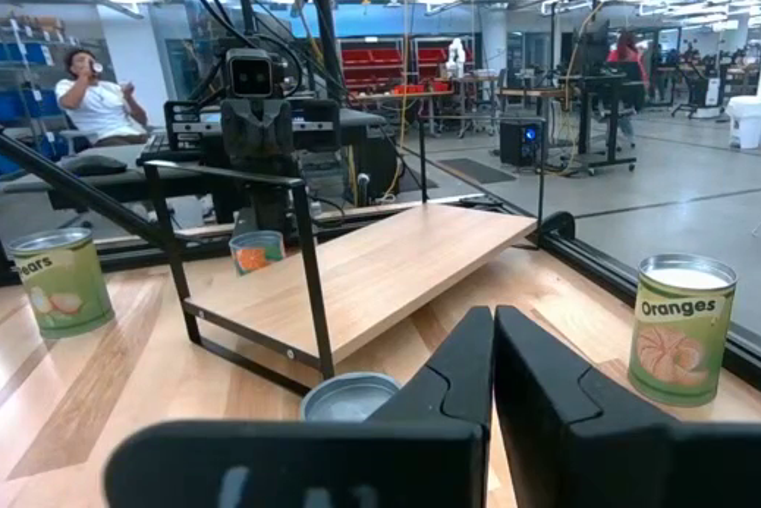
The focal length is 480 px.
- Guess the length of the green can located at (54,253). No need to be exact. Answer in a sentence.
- My estimate is 0.10 metres.
